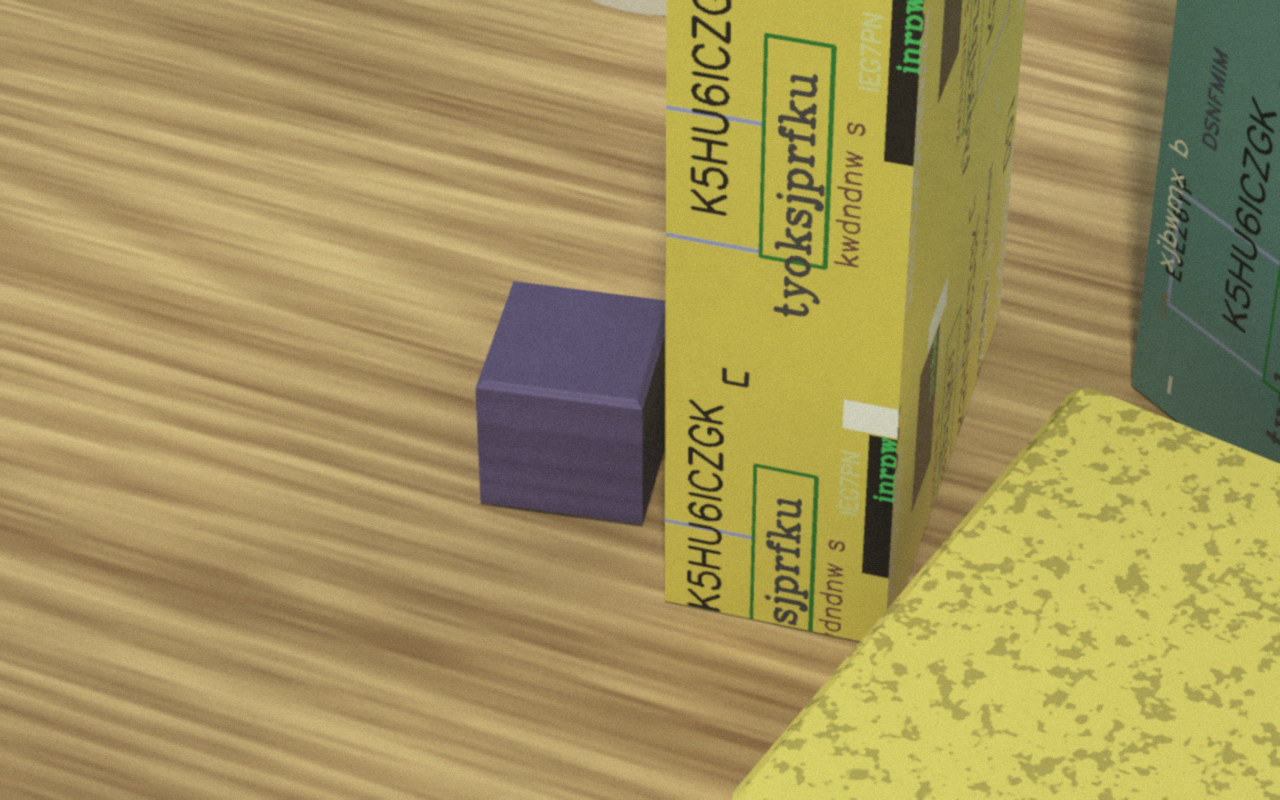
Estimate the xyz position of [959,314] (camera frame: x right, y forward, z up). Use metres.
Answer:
(0.052, 0.580, 0.014)

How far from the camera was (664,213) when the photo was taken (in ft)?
2.14

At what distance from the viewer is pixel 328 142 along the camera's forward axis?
2.194ft

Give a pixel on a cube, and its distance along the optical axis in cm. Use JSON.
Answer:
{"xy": [573, 403], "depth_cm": 57.5}

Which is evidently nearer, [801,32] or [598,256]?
[801,32]

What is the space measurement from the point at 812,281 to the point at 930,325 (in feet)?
0.11

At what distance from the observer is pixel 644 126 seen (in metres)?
0.67

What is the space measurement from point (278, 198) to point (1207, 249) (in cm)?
17.5

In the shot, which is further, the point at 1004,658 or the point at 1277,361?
the point at 1277,361

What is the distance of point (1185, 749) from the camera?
504mm

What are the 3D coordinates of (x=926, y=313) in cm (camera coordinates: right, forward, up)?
(4.3, 54.4, 1.3)

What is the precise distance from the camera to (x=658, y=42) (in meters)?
0.69

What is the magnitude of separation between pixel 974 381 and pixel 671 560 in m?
0.07

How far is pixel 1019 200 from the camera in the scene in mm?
655

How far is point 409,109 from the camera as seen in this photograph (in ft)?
2.22

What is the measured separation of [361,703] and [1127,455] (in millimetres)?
125

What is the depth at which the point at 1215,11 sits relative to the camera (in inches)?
21.87

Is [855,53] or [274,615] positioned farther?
[274,615]
